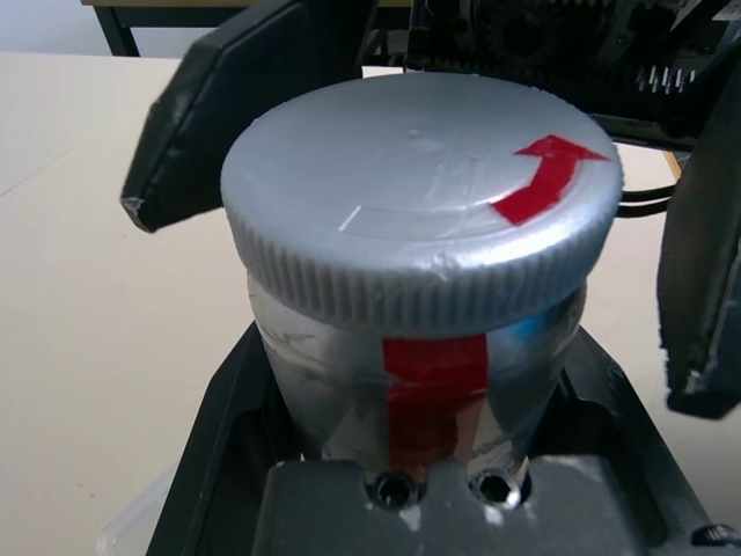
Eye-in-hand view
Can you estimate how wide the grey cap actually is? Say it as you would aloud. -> two inches
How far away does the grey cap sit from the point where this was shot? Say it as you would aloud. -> two inches
